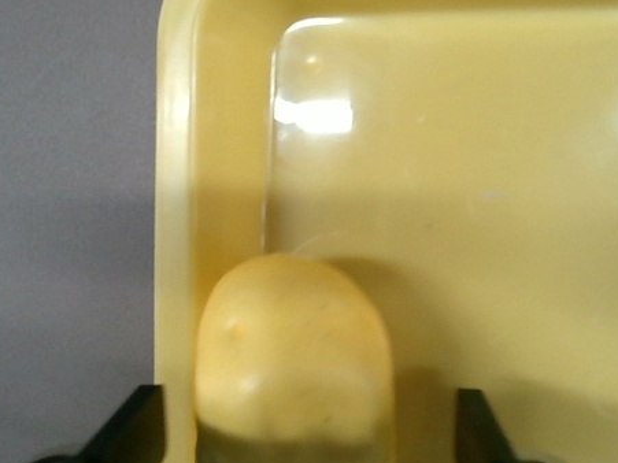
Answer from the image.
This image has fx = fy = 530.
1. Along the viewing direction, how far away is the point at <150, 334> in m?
0.217 meters.
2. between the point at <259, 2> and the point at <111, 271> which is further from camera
The point at <111, 271>.
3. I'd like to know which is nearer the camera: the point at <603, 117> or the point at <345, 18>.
The point at <603, 117>.
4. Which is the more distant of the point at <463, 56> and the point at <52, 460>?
The point at <463, 56>.
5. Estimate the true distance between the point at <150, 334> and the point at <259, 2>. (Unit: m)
0.133 meters.
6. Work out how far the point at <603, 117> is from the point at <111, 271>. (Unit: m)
0.188 meters.
